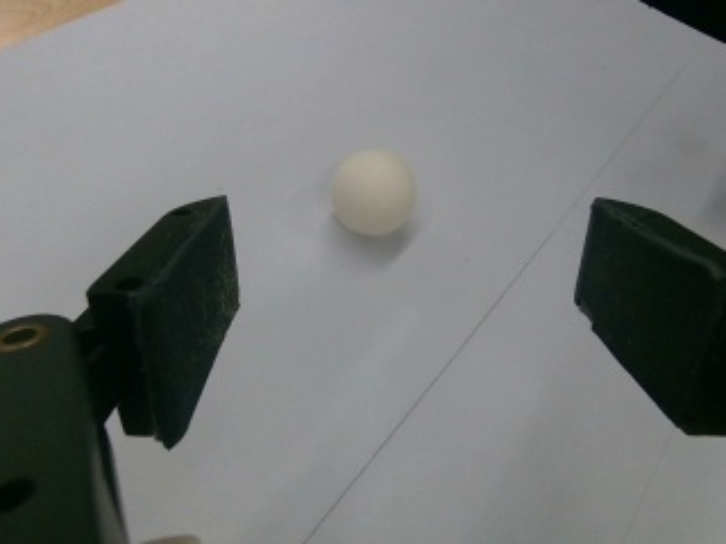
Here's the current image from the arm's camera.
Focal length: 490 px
* **the ball near x=373, y=193 camera distance:** 21.6 cm.
* **the surface at x=659, y=130 depth (from camera):** 31.7 cm.
* **camera-to-surface at x=389, y=332 distance:** 21.7 cm.
* **the surface at x=23, y=486 / the ball near x=373, y=193 distance:** 17.9 cm.
* **the surface at x=659, y=130–the surface at x=334, y=155 distance:** 21.8 cm.
* **less depth (the surface at x=461, y=51 vs the surface at x=23, y=486):** The surface at x=23, y=486.
* **distance the surface at x=384, y=402 to the surface at x=389, y=332:** 3.2 cm.
